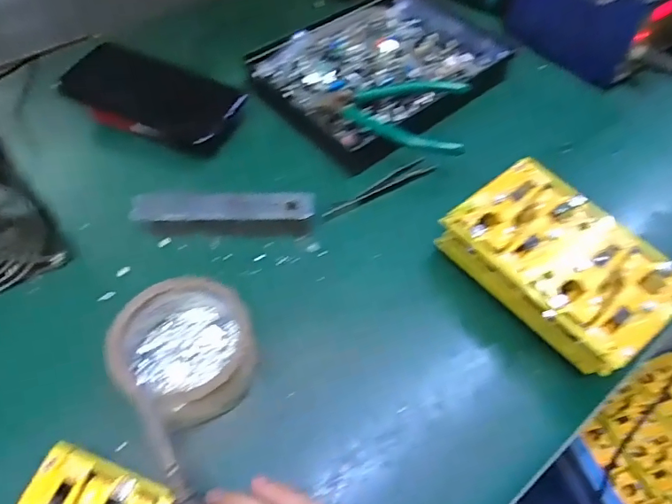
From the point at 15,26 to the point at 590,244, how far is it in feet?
8.900

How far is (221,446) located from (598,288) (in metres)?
0.268

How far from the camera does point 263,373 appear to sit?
357 millimetres

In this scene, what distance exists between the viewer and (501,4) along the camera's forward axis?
0.567 metres

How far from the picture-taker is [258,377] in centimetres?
35.5

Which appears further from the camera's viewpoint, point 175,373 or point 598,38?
point 598,38

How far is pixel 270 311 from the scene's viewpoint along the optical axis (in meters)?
0.372

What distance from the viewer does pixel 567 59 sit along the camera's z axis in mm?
527

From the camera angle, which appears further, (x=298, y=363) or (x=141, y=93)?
(x=141, y=93)

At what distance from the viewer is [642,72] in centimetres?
51.7

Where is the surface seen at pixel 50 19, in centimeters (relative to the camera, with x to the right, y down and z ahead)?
(-131.0, -107.0, 225.6)

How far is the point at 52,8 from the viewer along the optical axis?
2242 millimetres

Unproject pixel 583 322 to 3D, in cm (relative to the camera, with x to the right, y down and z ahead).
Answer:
(15.4, 4.4, 30.6)

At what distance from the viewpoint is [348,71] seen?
47.3 cm

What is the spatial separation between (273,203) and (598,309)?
0.241 m

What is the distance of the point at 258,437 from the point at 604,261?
0.260 m

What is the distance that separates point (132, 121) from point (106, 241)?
0.130 metres

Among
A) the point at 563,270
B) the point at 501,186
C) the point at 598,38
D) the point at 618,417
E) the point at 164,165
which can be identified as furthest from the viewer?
the point at 618,417

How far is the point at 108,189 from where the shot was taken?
0.423 m

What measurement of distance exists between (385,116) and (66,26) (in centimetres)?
242.3

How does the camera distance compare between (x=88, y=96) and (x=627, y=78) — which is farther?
(x=627, y=78)

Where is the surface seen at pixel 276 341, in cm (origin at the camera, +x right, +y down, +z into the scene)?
(-4.4, 6.7, 36.7)

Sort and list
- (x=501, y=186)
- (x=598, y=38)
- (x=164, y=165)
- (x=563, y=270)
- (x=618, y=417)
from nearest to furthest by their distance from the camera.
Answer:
(x=563, y=270)
(x=501, y=186)
(x=164, y=165)
(x=598, y=38)
(x=618, y=417)
